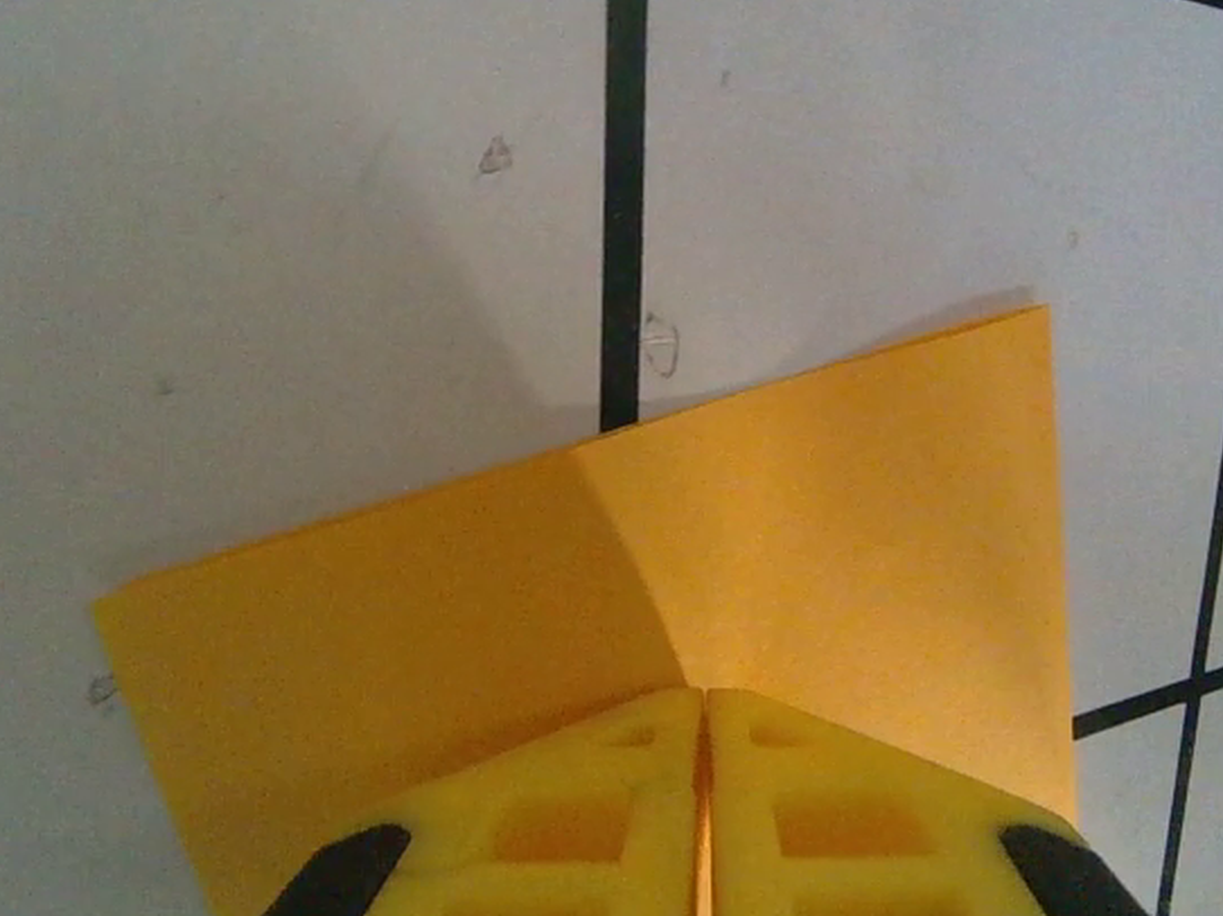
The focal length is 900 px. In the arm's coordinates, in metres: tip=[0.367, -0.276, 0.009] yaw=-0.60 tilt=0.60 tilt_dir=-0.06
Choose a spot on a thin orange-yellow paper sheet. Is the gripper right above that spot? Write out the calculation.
Thin orange-yellow paper sheet: pixel (829, 540)
Where the gripper would land: (699, 729)
Error right in the image ≈ 0.015 m
Error up in the image ≈ 0.019 m
Image right, in the arm's axes = (cos(yaw), sin(yaw)) = (cos(-0.60), sin(-0.60)) = (0.825, -0.565)
Image up, in the arm's axes = (-sin(yaw), cos(yaw)) = (0.565, 0.825)
Move = error right · image right + error up · image up = 0.015 · (0.825, -0.565) + 0.019 · (0.565, 0.825) = (0.023, 0.007) m
Goal = tip + move = (0.367, -0.276) + (0.023, 0.007) = (0.390, -0.269) m
Distance to move = √(0.023² + 0.007²) = 0.024 m
Lined up (within 0.02 m)? 0.024 ≥ 0.02, so no
